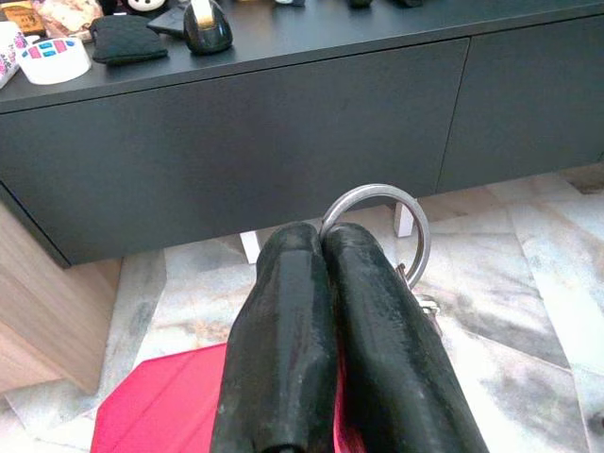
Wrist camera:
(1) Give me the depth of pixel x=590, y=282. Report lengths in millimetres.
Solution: It's about 863 mm away.
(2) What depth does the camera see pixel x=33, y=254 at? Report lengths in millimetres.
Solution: I'd estimate 674 mm.
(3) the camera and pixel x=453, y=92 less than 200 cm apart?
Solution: yes
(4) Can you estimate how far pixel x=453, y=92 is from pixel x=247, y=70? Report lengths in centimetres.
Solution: 34.6 cm
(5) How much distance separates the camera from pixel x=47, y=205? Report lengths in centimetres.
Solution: Maybe 63.6 cm.
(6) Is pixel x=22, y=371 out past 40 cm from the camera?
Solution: yes
